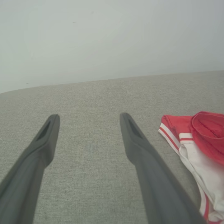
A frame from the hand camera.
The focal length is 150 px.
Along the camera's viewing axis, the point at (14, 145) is 25.6 cm out.
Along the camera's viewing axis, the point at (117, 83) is 44.8 cm out.
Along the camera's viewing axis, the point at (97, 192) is 19.3 cm out.
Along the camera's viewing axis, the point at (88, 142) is 25.3 cm out.
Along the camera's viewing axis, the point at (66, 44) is 59.7 cm out.
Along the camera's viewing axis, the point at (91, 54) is 62.5 cm out.
